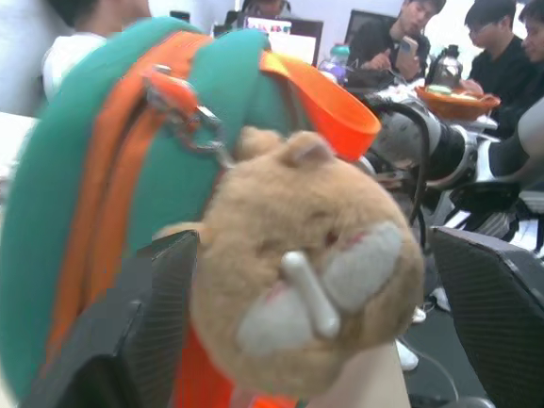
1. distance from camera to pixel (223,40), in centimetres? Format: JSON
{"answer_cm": 15.5}
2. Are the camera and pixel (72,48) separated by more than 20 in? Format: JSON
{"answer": true}
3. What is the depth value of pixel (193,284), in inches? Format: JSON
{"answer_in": 4.1}
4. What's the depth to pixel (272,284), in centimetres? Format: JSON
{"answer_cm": 10.4}
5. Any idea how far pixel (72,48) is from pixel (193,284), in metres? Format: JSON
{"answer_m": 0.929}
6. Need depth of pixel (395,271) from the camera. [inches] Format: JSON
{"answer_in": 4.1}
